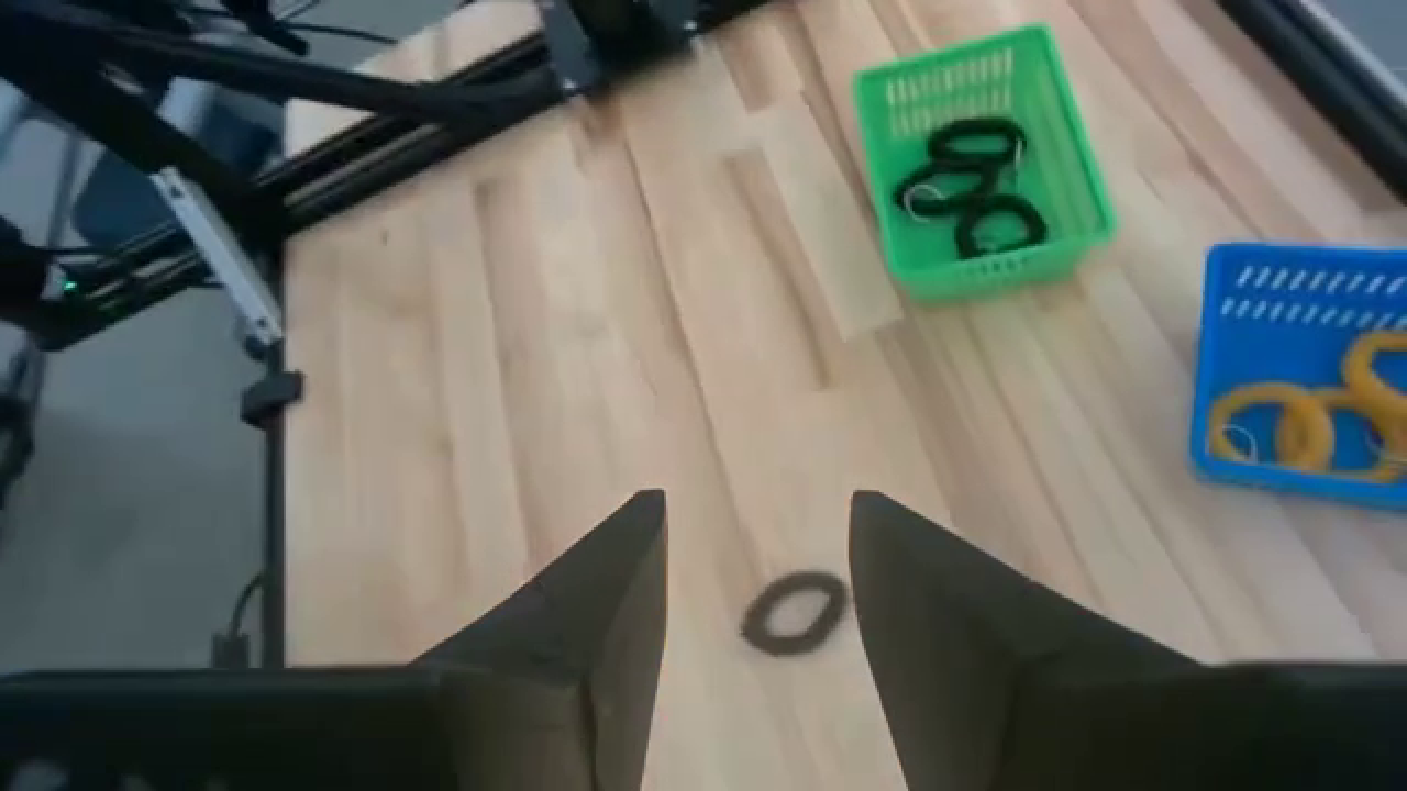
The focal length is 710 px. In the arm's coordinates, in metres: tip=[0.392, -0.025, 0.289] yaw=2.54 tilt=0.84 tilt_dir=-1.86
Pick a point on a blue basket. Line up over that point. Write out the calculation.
Blue basket: pixel (1291, 297)
Spot straight below the gripper: (907, 662)
Gap right in the picture ≈ 0.205 m
Gap up in the picture ≈ 0.163 m
Picture right, in the arm's axes = (cos(yaw), sin(yaw)) = (cos(2.54), sin(2.54)) = (-0.824, 0.566)
Picture up, in the arm's axes = (-sin(yaw), cos(yaw)) = (-0.566, -0.824)
Move = gap right × picture right + gap up × picture up = 0.205 × (-0.824, 0.566) + 0.163 × (-0.566, -0.824) = (-0.261, -0.018) m
New position = tip + move = (0.392, -0.025) + (-0.261, -0.018) = (0.131, -0.043) m
Distance to move = √((-0.261)² + (-0.018)²) = 0.262 m
Lined up before the move (within 0.02 m)? 0.262 ≥ 0.02, so no
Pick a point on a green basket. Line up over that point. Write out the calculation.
Green basket: pixel (999, 75)
Spot straight below the gripper: (907, 662)
Gap right in the picture ≈ 0.098 m
Gap up in the picture ≈ 0.339 m
Picture right, in the arm's axes = (cos(yaw), sin(yaw)) = (cos(2.54), sin(2.54)) = (-0.824, 0.566)
Picture up, in the arm's axes = (-sin(yaw), cos(yaw)) = (-0.566, -0.824)
Move = gap right × picture right + gap up × picture up = 0.098 × (-0.824, 0.566) + 0.339 × (-0.566, -0.824) = (-0.273, -0.224) m
New position = tip + move = (0.392, -0.025) + (-0.273, -0.224) = (0.119, -0.249) m
Distance to move = √((-0.273)² + (-0.224)²) = 0.353 m
Lined up before the move (within 0.02 m)? 0.353 ≥ 0.02, so no
